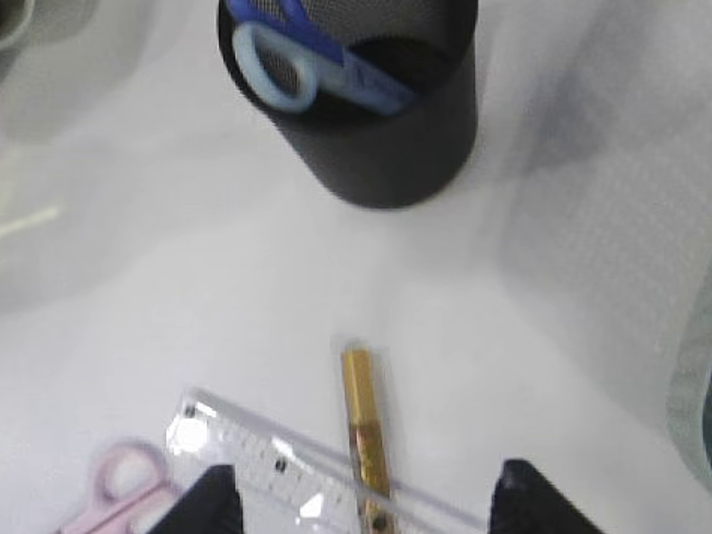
Input: If the pink-and-blue-handled scissors at (104,528) is tapped gently on its left side as the camera sees it, so it shifts a bit, are the ruler at (287,473) and the pink-and-blue-handled scissors at (104,528) closer together or further apart afterwards?
(A) closer together (B) further apart
Output: A
Input: Loading items starting from the right side of the image, is the pink-and-blue-handled scissors at (104,528) loaded after or before the ruler at (287,473)?
(A) before (B) after
Output: B
